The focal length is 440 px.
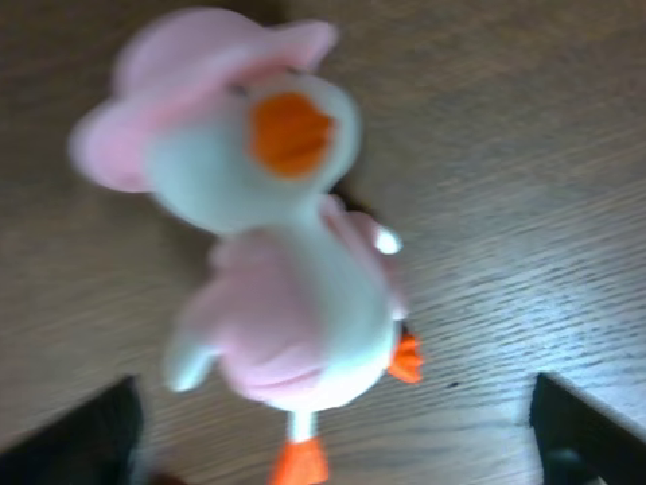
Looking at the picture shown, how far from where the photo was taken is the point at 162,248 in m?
0.146

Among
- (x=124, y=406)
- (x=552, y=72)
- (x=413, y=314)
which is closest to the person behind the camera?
(x=124, y=406)

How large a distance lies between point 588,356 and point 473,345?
0.149ft

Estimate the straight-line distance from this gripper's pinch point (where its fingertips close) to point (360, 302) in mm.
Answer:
24

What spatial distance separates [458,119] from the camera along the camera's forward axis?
0.449ft

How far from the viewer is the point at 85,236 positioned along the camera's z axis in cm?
14.4

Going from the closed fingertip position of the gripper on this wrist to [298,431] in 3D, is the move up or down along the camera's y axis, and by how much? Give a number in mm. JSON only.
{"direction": "down", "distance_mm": 19}

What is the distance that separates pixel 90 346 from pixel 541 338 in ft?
0.539

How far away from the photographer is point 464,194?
5.67 inches

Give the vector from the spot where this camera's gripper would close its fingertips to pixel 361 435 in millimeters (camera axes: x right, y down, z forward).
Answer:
(15, 41, 76)

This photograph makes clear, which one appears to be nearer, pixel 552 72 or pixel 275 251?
pixel 275 251

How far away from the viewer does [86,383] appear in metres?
0.160

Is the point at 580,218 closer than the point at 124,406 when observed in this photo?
No

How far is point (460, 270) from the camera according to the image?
0.152 metres

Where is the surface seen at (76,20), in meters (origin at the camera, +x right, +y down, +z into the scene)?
(-0.072, -0.064, 0.126)

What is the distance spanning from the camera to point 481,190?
0.471 feet

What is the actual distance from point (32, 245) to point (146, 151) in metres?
0.084

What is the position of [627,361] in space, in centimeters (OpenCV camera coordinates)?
(11.7, 4.6, 16.5)

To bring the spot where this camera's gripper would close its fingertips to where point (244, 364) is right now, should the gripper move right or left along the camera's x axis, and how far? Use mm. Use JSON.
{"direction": "left", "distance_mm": 19}

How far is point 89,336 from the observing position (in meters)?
0.155

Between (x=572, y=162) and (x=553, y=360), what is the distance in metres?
0.074

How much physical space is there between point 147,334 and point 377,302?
0.298 feet

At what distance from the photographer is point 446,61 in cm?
13.2

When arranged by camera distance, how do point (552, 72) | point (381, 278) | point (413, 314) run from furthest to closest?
point (413, 314) → point (552, 72) → point (381, 278)

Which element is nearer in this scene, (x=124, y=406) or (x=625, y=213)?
(x=124, y=406)

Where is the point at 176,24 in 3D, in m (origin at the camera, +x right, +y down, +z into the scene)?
(-0.031, -0.047, 0.093)
